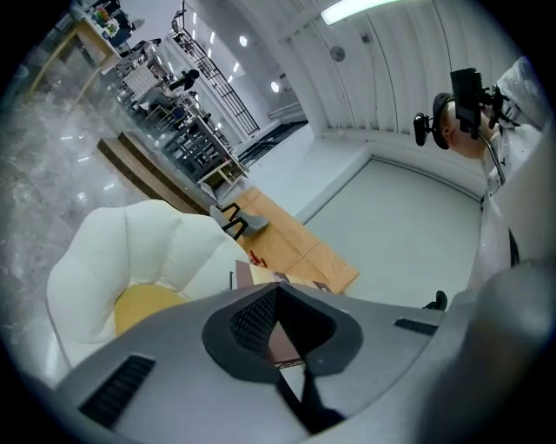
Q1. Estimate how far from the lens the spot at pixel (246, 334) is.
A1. Around 6.6 centimetres

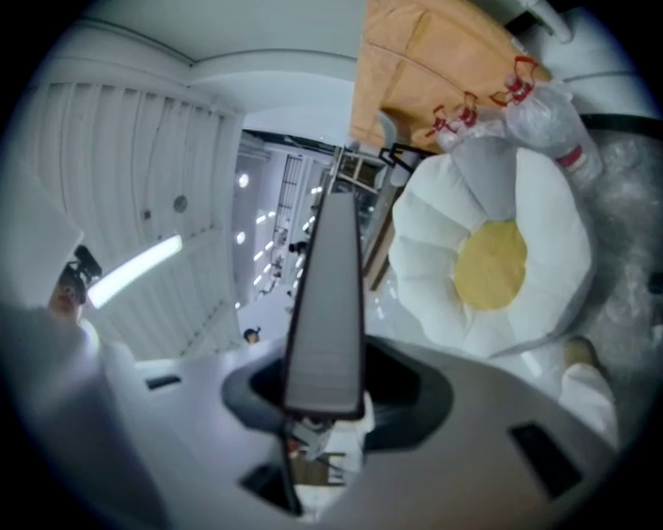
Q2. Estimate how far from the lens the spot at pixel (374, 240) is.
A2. Around 207.5 centimetres

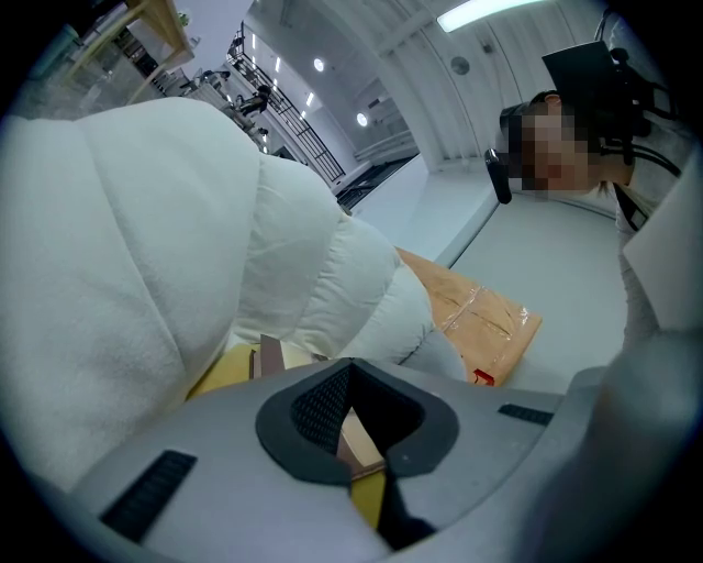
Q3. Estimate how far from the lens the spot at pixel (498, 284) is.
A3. Around 94.1 centimetres

